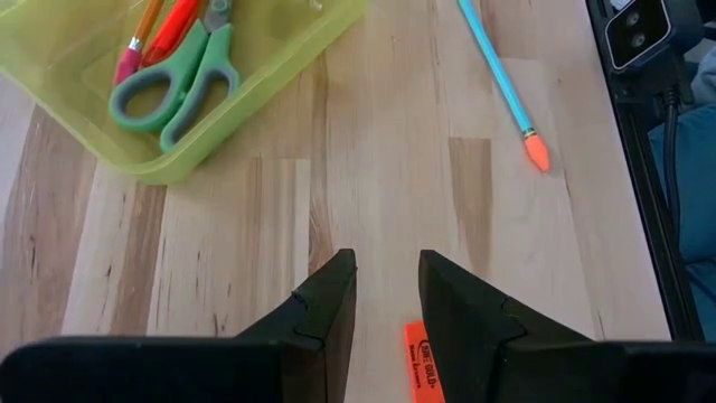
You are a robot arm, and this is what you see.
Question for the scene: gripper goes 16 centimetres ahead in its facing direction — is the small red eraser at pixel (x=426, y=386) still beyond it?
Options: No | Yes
No

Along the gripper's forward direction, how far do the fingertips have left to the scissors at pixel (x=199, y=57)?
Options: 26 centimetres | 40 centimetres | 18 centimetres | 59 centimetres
18 centimetres

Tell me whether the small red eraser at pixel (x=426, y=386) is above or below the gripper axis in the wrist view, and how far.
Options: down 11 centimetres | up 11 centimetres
down 11 centimetres

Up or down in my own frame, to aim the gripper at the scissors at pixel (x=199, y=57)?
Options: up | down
up

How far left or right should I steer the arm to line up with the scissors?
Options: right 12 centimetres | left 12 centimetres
left 12 centimetres

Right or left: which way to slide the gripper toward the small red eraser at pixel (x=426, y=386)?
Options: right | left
right

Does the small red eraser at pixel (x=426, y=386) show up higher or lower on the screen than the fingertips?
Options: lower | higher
lower

